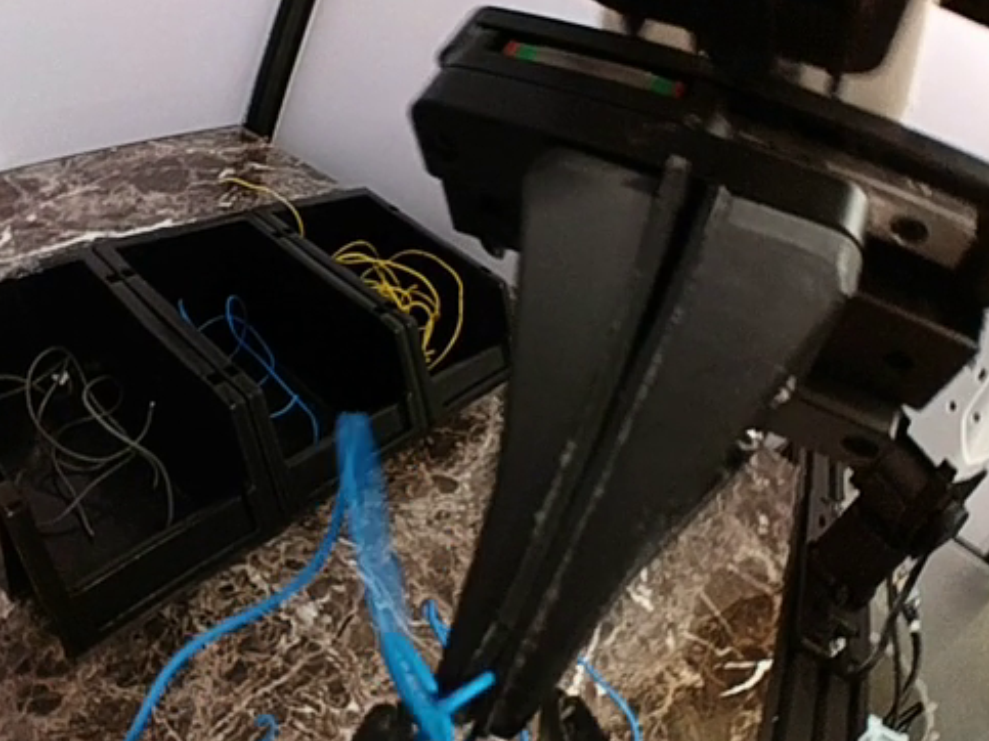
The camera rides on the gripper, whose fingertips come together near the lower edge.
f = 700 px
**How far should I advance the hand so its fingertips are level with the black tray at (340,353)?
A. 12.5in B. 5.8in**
A

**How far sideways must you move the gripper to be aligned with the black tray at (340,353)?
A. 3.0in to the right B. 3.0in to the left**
B

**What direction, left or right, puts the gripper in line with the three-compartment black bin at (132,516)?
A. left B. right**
A

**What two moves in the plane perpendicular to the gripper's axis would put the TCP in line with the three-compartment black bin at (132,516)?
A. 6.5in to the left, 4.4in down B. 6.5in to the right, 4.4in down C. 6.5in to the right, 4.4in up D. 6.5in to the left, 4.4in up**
A

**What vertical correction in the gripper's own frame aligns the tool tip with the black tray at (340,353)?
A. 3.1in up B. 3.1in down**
B

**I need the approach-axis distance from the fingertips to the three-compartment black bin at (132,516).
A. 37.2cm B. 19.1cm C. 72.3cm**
B

